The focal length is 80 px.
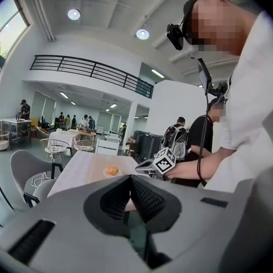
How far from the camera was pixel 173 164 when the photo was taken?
0.295m

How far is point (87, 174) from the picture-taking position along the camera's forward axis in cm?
48.3

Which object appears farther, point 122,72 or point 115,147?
point 122,72

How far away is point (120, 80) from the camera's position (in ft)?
10.187

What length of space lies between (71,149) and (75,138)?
30.6 centimetres

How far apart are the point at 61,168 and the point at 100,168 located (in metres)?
0.477

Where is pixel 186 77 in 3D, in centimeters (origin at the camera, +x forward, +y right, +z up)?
(479.4, 391.3, 449.1)

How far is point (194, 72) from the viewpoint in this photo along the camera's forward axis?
4.113 m

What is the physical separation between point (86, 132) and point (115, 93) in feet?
7.309

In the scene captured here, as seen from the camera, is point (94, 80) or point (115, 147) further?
point (94, 80)

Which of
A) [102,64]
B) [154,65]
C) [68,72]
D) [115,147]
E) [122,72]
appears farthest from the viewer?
[154,65]

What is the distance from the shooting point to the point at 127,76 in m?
3.203

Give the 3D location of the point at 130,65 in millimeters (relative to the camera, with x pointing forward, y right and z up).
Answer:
(3168, -242, 3501)

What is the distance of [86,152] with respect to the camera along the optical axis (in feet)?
2.731

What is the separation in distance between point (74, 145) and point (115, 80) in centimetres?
310.9

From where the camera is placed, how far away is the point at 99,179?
48.8 cm

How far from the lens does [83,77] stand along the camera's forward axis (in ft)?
7.502
